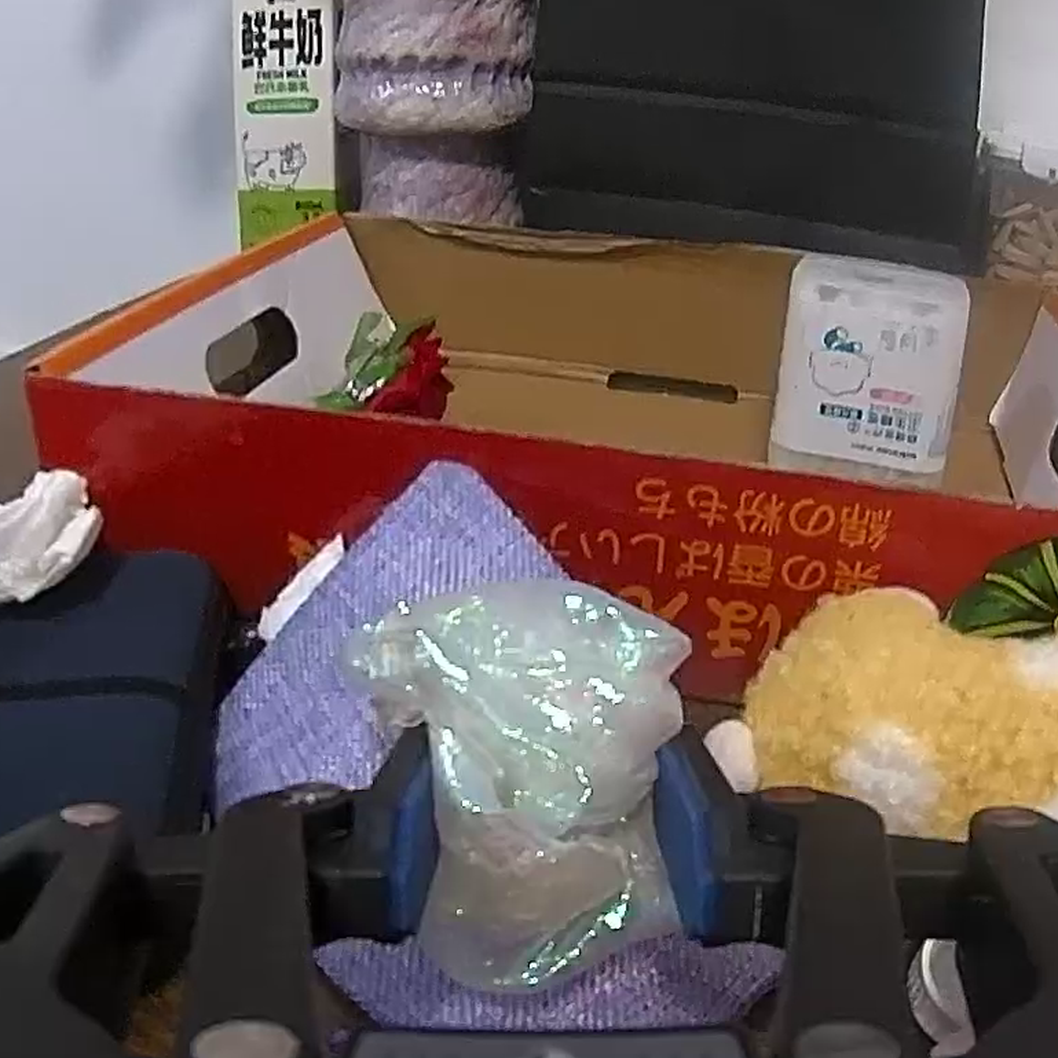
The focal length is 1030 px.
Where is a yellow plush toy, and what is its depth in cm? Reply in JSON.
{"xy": [977, 711], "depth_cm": 18.3}
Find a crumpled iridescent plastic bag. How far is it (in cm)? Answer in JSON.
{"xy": [530, 753], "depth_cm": 13.7}
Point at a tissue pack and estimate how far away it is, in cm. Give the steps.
Location: (874, 374)
Edges: (781, 356), (960, 383)
Size in the image = √((960 - 781)² + (383 - 356)²) = 181 px
True size ≈ 6.4 cm
Distance from the camera = focal length × true size / size in the image = 1030 × 6.4 / 181 = 36.4 cm
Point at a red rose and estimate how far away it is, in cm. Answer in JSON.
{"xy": [413, 374], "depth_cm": 37.4}
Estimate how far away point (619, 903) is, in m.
0.135
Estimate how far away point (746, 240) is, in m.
0.562
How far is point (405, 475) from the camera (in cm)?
25.1
